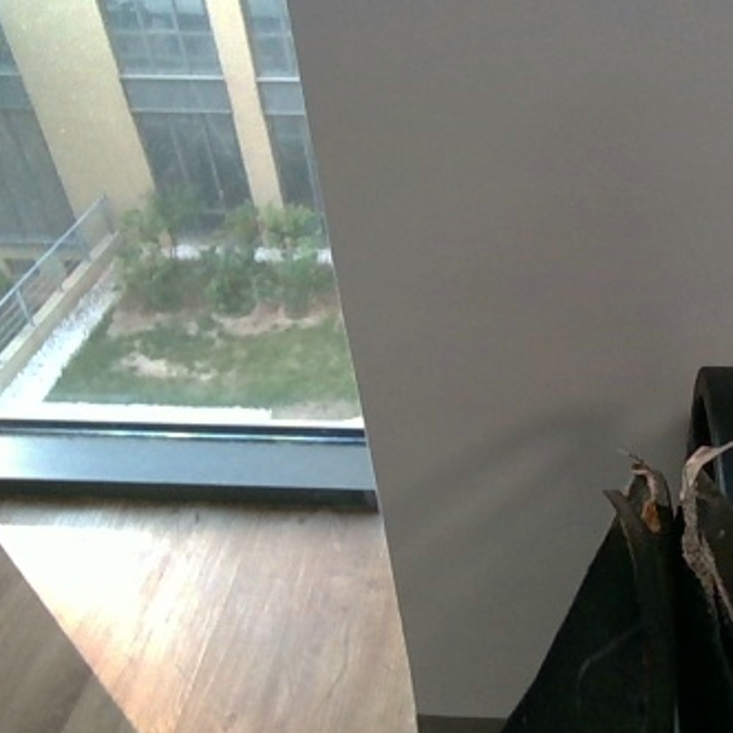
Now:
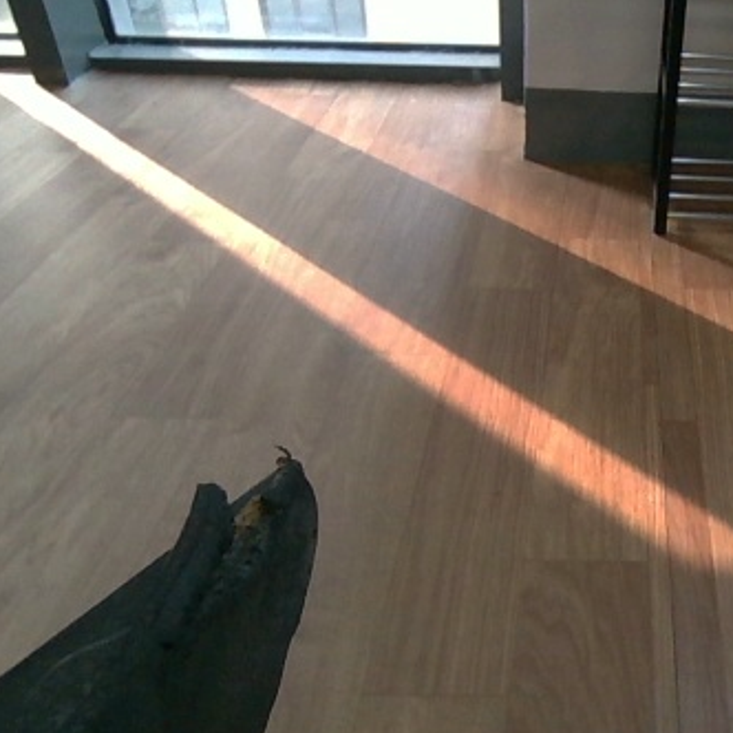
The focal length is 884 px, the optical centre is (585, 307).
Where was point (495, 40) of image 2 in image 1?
hidden
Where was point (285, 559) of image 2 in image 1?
on the gripper
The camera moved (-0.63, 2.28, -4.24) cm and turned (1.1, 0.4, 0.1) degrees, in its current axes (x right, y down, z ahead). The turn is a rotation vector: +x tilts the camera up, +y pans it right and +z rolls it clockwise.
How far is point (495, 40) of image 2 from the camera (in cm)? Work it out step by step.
Same point in image 1: hidden, so can't triangulate
Depth ≈ 166.2 cm
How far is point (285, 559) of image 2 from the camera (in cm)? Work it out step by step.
Same point in image 1: it moves with the camera, so can't triangulate
Depth ≈ 9.0 cm
